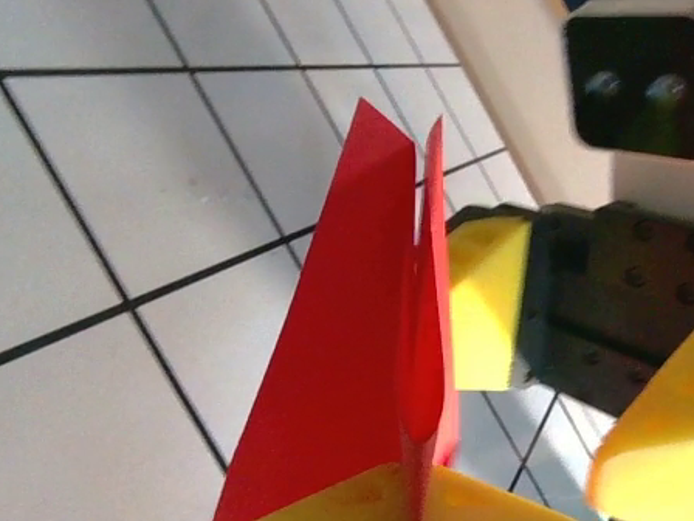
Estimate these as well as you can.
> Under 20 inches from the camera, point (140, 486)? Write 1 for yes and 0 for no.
1
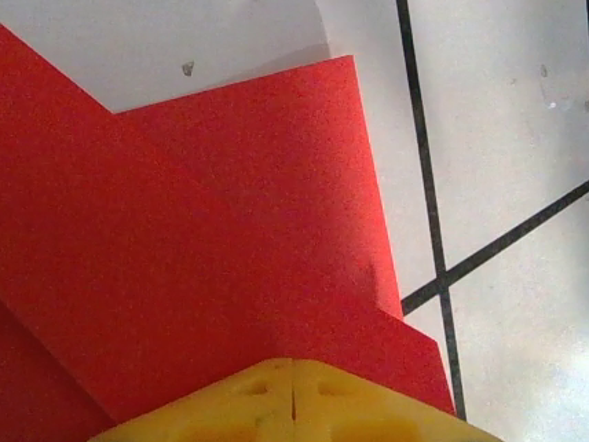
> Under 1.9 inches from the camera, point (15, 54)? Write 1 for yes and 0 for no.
0
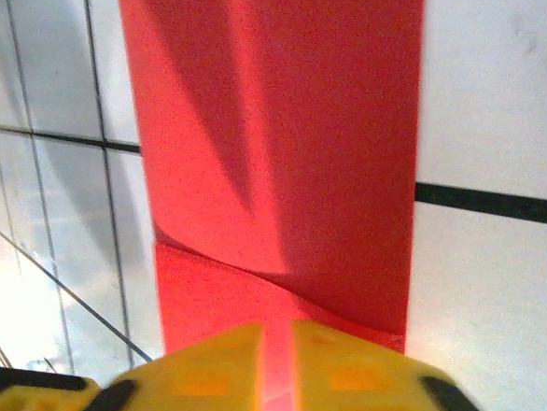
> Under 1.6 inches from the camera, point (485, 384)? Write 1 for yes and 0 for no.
0
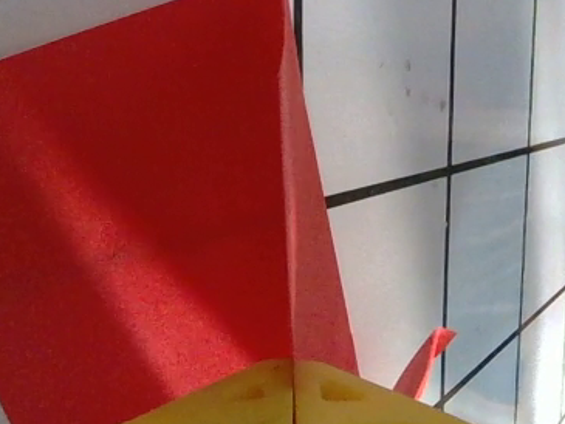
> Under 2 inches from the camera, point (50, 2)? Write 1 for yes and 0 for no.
0
